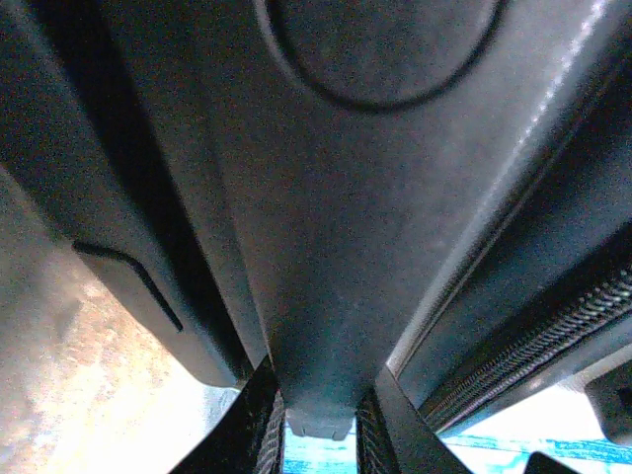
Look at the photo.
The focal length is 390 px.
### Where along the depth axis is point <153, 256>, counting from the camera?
6.9 cm

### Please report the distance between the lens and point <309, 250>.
4.8 cm

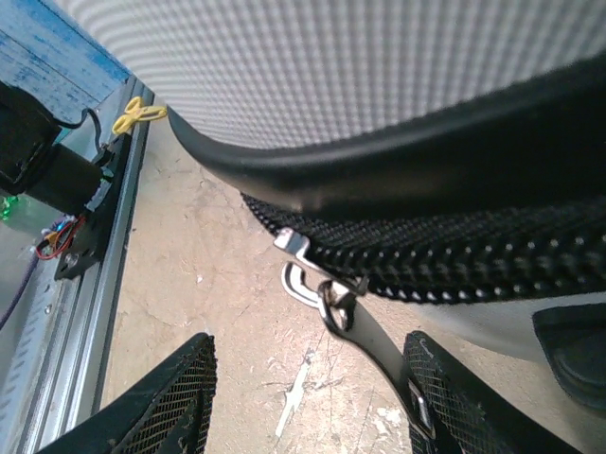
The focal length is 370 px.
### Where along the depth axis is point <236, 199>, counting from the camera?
26.6 cm

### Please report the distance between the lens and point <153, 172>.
37.4 cm

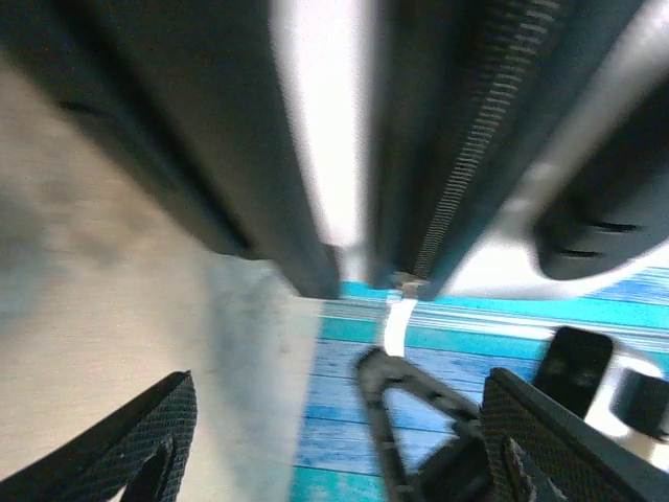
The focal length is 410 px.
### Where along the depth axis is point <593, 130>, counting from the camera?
8.3 cm

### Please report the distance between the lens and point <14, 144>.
10.2 cm

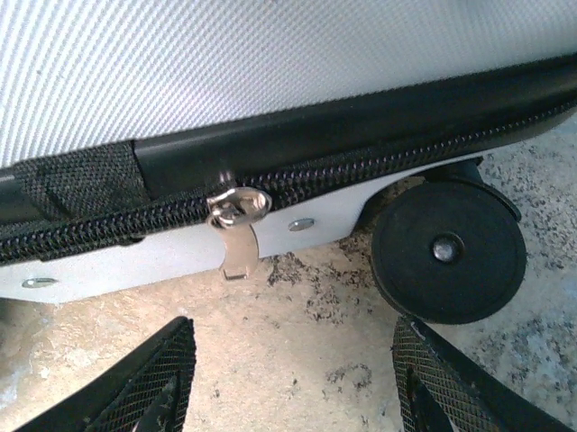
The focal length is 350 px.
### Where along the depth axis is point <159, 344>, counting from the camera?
7.5 cm

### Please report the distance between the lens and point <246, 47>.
6.0 cm

